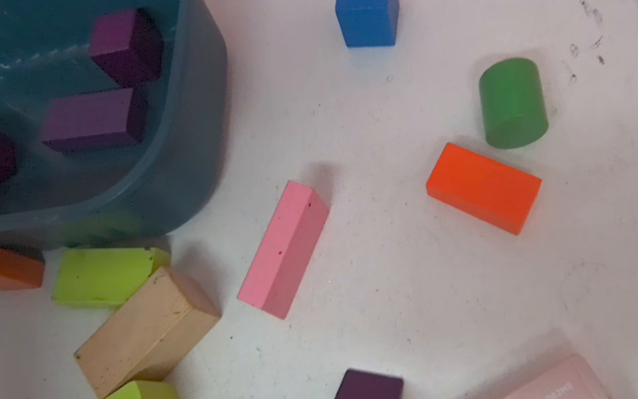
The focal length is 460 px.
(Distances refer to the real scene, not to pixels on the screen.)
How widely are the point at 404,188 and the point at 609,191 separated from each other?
10.3 centimetres

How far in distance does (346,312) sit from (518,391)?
90 mm

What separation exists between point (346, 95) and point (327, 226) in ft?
0.254

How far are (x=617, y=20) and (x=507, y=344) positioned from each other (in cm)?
17.9

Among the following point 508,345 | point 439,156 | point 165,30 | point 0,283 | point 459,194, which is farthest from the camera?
point 165,30

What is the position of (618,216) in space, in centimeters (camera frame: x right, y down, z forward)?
(14.5, 0.8, 20.8)

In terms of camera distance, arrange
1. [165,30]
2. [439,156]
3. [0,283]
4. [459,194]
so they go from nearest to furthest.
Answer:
[459,194], [439,156], [0,283], [165,30]

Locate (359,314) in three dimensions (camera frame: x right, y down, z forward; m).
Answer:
(0.021, 0.055, 0.231)

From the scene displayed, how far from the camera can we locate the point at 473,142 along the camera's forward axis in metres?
0.246

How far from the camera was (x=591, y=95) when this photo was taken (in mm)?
234

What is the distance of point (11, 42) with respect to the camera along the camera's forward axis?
14.22 inches

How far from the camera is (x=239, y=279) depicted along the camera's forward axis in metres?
0.260

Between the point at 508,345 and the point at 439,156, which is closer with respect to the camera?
the point at 508,345

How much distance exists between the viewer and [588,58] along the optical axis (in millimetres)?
243

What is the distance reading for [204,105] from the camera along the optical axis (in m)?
0.263

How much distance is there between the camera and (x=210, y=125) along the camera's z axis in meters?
0.271

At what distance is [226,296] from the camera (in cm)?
25.8

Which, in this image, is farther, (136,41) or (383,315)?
(136,41)

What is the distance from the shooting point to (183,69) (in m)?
0.238

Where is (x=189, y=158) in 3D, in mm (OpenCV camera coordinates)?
(-64, -18, 247)

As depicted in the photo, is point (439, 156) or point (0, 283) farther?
point (0, 283)

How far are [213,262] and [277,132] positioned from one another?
0.268 ft

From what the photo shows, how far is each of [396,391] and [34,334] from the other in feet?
0.720
